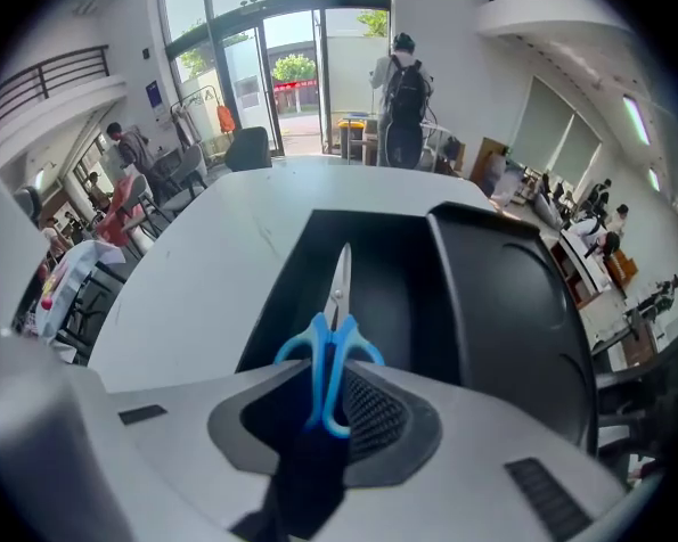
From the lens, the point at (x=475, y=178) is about 2.586 metres away.
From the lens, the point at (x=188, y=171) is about 1.120 metres away.
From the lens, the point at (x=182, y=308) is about 0.182 metres away.
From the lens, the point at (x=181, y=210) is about 1.049 metres away.
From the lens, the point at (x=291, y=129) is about 2.428 metres away.
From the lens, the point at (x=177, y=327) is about 0.166 metres away.
